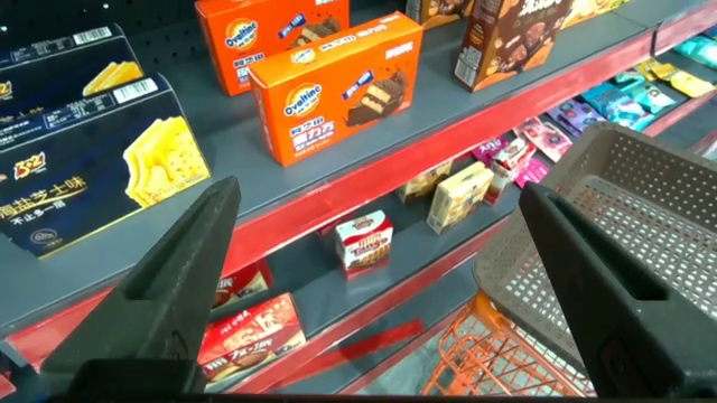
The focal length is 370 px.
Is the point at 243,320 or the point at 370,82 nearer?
the point at 370,82

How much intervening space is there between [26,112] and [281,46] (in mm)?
256

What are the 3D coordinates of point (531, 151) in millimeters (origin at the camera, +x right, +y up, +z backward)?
(388, 107, -805)

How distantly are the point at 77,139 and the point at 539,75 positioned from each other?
0.512 metres

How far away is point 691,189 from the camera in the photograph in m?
0.485

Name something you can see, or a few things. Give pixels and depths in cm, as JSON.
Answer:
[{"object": "cart basket", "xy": [639, 213], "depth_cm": 51.5}]

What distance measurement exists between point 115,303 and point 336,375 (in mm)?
1089

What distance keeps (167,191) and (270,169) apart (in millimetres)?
99

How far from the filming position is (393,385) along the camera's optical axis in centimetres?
115.3

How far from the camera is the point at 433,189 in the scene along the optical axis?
897mm

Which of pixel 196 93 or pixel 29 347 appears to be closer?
pixel 29 347

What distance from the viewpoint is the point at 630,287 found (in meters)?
0.083

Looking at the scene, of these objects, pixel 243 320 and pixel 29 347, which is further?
pixel 243 320

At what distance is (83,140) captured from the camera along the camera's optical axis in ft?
0.884

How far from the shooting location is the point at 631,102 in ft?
3.542

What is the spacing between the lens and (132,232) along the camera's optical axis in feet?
1.072

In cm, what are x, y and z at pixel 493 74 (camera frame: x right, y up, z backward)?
(17.1, 15.6, -45.3)

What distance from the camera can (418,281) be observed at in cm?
78.4
